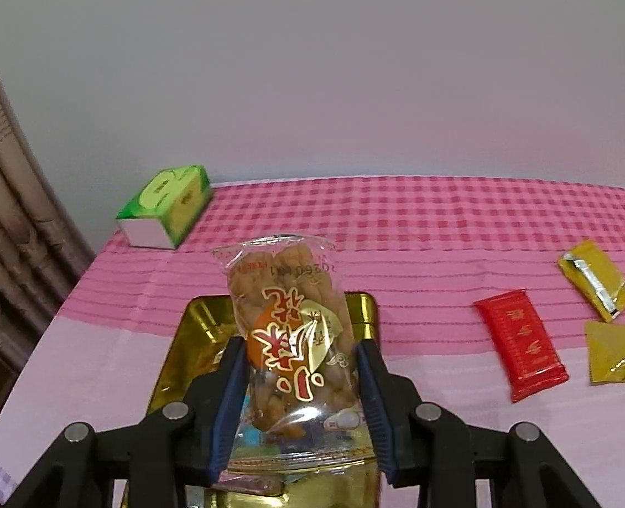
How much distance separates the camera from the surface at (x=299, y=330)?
About 4.4 in.
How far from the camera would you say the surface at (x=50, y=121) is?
That's 20.9 in.
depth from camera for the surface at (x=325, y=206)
18.5 in from the camera.
